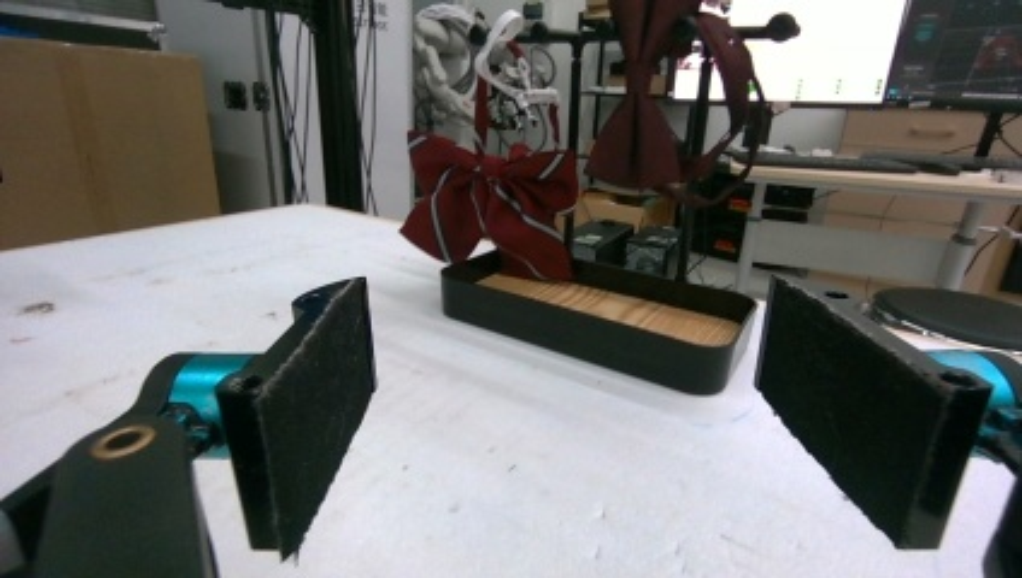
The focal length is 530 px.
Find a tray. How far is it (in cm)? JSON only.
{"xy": [618, 302], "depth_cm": 38.0}
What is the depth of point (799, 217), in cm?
240.4
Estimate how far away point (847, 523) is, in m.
0.198
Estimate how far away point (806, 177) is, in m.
1.254
